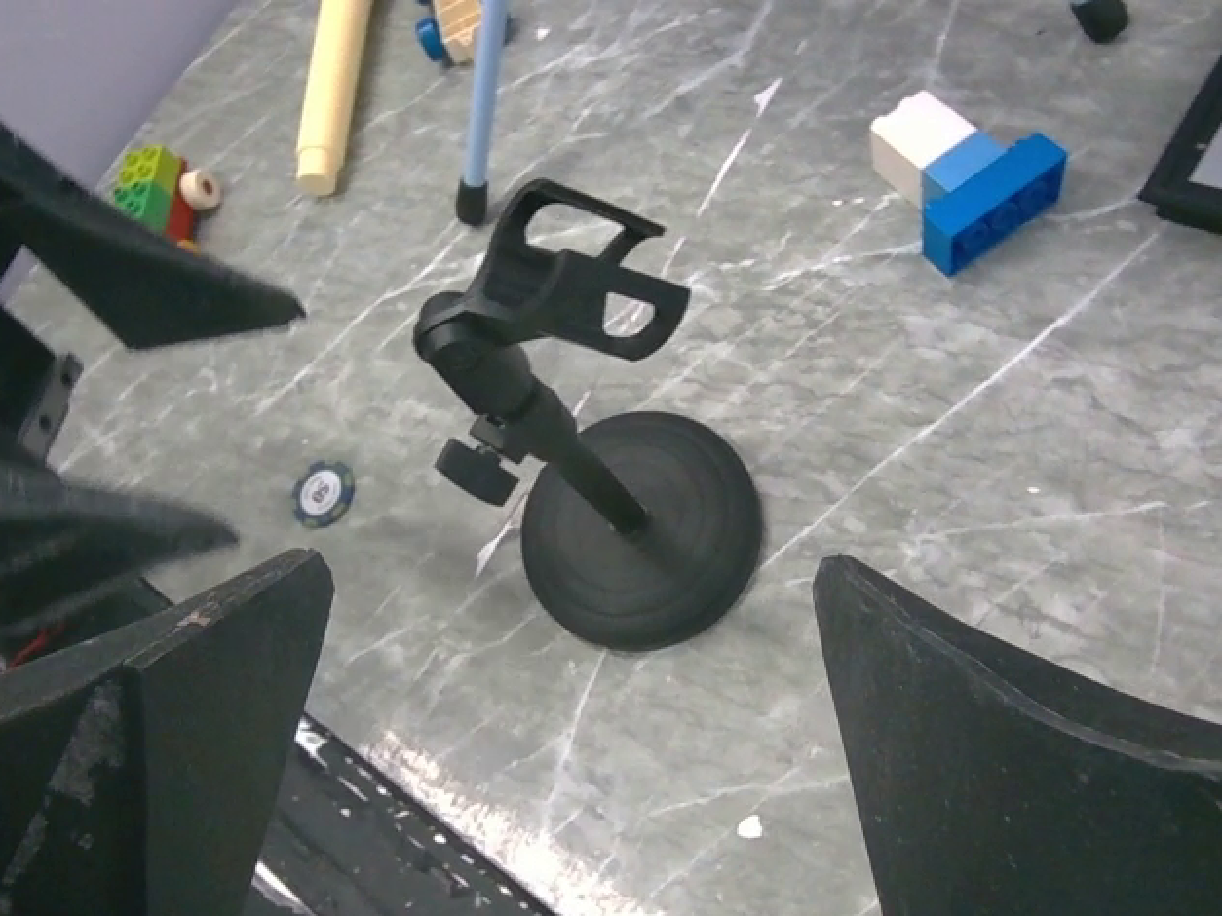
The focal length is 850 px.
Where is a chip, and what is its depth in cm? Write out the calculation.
Position in the image: (322, 492)
Edges: (323, 460), (323, 527)
Size in pixels = 527 - 460 = 67 px
Real size ≈ 3.9 cm
Depth = focal length · real size / size in pixels = 850 · 3.9 / 67 = 49.5 cm
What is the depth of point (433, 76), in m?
0.588
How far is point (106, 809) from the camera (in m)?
0.084
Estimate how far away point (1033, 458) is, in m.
0.356
